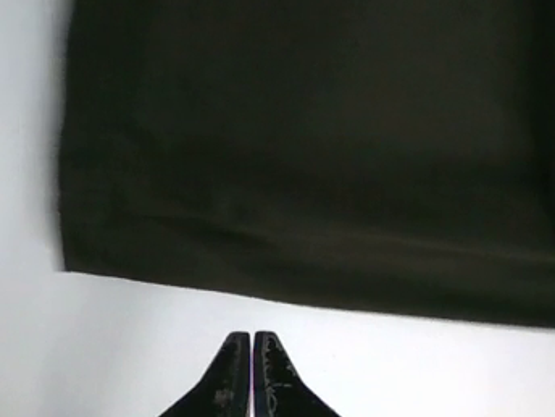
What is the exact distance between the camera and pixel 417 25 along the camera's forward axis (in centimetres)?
21.2

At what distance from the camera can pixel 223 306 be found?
0.254 m

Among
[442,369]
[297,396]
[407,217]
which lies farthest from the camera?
[442,369]

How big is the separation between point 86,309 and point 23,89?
89 mm

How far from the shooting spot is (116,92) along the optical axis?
21.4 centimetres

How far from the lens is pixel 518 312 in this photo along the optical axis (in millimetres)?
264

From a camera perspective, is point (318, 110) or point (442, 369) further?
point (442, 369)

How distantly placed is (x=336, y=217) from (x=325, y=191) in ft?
0.038

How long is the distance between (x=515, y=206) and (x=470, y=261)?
0.089ft

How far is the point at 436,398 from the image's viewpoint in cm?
28.4

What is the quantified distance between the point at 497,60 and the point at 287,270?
0.105 metres

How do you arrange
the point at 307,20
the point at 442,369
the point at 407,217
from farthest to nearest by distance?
the point at 442,369 → the point at 407,217 → the point at 307,20

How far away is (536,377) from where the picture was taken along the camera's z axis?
0.284 meters

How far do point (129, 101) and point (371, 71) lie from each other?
82 mm

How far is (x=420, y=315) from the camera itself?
0.262 meters

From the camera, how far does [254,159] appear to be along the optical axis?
0.743 feet

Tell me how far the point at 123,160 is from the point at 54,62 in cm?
3.9

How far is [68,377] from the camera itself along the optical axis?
262 mm

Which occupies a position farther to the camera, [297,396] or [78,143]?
[78,143]

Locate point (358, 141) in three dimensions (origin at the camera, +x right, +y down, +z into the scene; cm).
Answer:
(2.9, -2.3, 22.7)

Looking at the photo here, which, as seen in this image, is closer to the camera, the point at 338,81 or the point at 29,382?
the point at 338,81

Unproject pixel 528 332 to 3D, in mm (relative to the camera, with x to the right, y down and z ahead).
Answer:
(109, 54, 272)

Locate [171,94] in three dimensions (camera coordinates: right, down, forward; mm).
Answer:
(-35, -38, 214)
